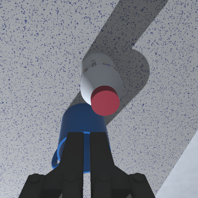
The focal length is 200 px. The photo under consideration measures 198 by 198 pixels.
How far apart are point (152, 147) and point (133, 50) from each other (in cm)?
20.1

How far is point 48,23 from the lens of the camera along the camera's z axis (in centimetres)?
28.1

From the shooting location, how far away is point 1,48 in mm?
291

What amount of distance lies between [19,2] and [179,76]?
0.269 m

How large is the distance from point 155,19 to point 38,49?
179mm

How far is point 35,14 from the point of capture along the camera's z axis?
274mm

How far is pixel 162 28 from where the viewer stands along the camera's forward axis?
0.298 meters

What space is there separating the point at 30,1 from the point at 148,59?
192 mm

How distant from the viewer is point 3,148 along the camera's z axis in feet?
1.229

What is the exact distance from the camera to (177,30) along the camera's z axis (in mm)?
302

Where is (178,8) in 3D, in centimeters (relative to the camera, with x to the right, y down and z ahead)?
(11.3, -12.8, 28.8)

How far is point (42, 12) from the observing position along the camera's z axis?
0.899 feet

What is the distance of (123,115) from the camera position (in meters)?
0.362

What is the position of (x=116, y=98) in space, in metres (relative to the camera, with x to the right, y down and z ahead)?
(0.018, -0.001, 0.205)

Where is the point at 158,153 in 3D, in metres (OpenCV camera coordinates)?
(0.121, 0.111, 0.411)

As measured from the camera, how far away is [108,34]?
295 millimetres
